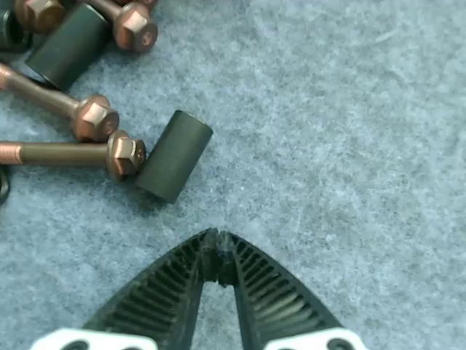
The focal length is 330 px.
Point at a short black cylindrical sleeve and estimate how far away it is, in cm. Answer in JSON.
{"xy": [173, 157], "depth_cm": 12.4}
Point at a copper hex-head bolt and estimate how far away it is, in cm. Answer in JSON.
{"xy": [68, 153], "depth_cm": 12.8}
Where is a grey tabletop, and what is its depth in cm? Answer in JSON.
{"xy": [349, 109], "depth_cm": 14.4}
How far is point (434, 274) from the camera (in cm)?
13.6
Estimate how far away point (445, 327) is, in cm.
13.3
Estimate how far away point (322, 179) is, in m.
0.140
